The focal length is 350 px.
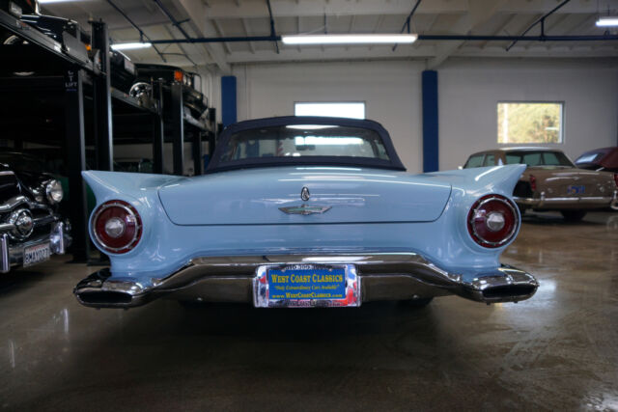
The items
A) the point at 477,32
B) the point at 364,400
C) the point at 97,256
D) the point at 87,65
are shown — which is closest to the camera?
the point at 364,400

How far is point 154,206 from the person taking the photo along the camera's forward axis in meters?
1.55

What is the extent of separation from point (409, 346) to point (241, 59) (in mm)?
11430

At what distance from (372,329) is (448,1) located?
9431 millimetres

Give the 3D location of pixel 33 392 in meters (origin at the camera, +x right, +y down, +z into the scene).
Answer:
(-1.17, 0.79, 1.50)

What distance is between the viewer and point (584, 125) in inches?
480

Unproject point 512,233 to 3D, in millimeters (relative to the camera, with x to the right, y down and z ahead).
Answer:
(882, 121, 1535)

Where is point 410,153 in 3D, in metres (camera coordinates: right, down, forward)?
(3.40, -1.74, 11.83)

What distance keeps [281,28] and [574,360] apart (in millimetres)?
10737

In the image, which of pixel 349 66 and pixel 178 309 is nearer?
pixel 178 309

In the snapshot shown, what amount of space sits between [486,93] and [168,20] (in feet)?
32.7

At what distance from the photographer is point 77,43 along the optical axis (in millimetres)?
3436

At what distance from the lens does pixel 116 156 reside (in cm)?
1200

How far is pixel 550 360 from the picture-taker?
1.73 m

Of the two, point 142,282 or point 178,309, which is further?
point 178,309

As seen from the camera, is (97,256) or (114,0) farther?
(114,0)

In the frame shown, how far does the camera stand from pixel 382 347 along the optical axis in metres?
1.86

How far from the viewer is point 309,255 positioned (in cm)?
149

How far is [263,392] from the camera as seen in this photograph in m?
1.47

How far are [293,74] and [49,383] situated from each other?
11.6 meters

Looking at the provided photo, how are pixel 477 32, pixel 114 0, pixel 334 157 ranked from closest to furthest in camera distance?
pixel 334 157, pixel 114 0, pixel 477 32

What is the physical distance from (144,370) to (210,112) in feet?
27.7

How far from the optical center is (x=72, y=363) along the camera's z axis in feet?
5.73
